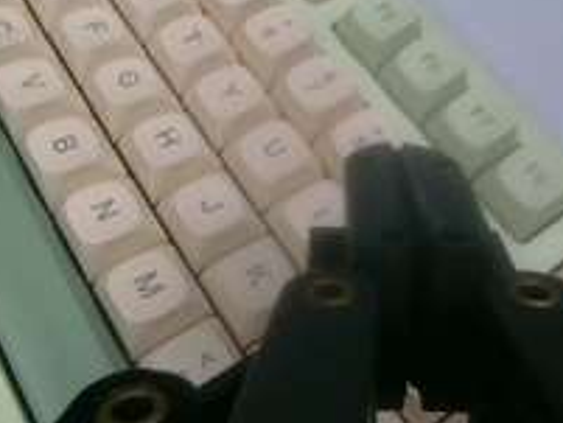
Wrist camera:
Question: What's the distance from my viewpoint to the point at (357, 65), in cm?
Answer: Roughly 15.6 cm.

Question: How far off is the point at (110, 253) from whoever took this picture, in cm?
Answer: Roughly 12.5 cm.

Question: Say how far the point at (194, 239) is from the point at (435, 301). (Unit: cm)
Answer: Roughly 6.3 cm.

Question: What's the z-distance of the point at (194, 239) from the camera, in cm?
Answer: Roughly 12.8 cm.

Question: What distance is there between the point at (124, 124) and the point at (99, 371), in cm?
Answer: Roughly 5.5 cm.

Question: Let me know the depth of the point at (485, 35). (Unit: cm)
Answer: Roughly 21.0 cm.

